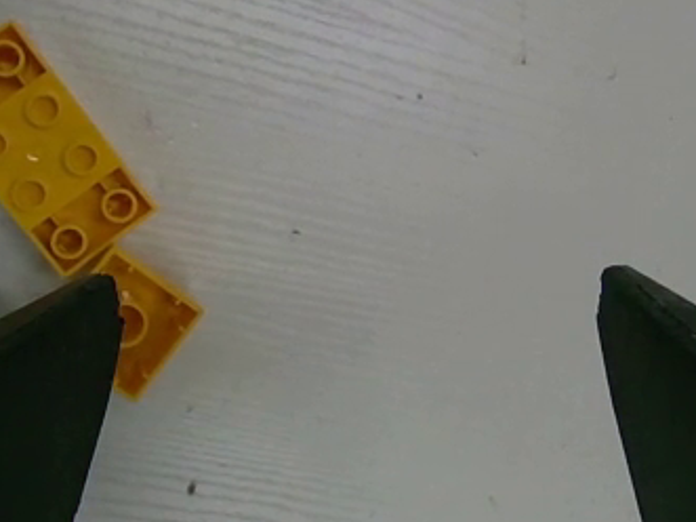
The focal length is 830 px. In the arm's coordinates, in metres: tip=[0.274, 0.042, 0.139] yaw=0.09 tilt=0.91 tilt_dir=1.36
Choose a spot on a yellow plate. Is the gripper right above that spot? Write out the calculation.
Yellow plate: at (32, 148)
Where the gripper would land: (239, 238)
Offset right in the picture ≈ -0.058 m
Offset up in the picture ≈ 0.027 m
Picture right, in the arm's axes = (cos(yaw), sin(yaw)) = (cos(0.09), sin(0.09)) = (0.996, 0.090)
Picture up, in the arm's axes = (-sin(yaw), cos(yaw)) = (-0.090, 0.996)
Move = offset right * picture right + offset up * picture up = -0.058 * (0.996, 0.090) + 0.027 * (-0.090, 0.996) = (-0.060, 0.022) m
Target = tip + move = (0.274, 0.042) + (-0.060, 0.022) = (0.214, 0.064) m
Length of the move = sqrt((-0.060)^2 + 0.022^2) = 0.064 m
Lined up (within 0.02 m)? 0.064 >= 0.02, so no
